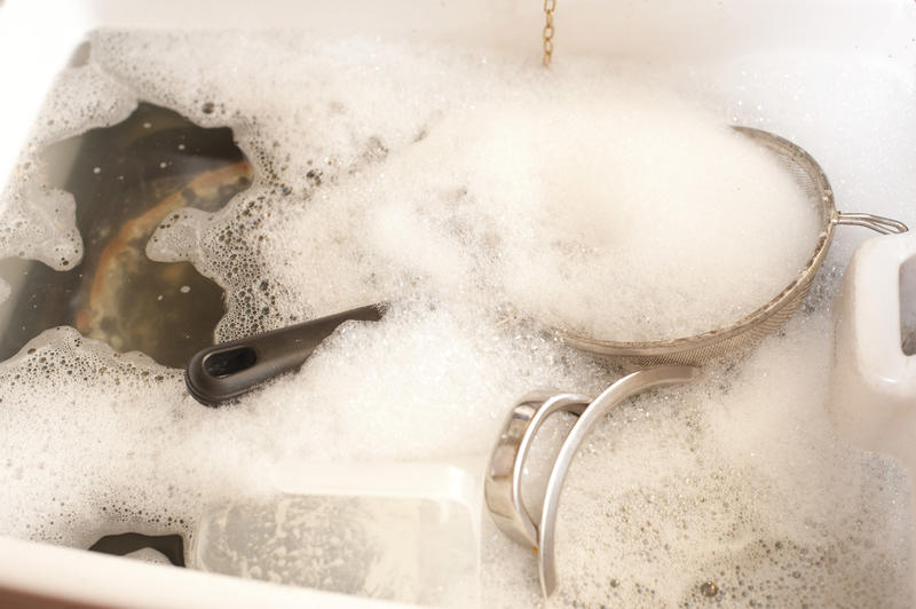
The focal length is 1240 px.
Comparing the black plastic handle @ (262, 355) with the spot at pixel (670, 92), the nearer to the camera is the black plastic handle @ (262, 355).
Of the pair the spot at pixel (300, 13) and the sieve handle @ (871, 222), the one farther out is the spot at pixel (300, 13).
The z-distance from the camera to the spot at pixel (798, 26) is 78.1 cm.
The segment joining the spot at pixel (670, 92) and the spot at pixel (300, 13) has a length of 25.1 cm.
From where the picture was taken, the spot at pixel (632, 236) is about 73.9 cm away.
